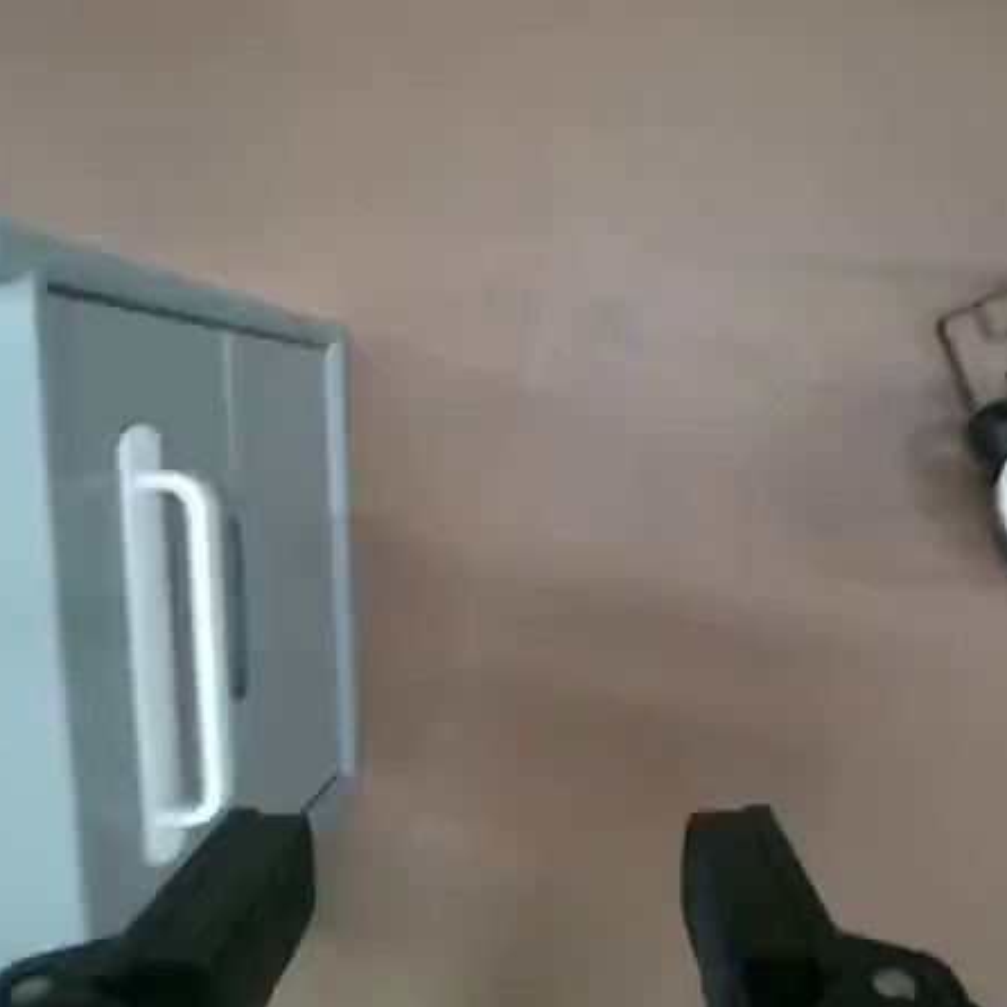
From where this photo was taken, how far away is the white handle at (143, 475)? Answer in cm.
38.6 cm, roughly.
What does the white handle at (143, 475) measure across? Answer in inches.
Probably around 1.6 in.
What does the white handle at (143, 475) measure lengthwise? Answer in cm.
It measures roughly 16.9 cm.
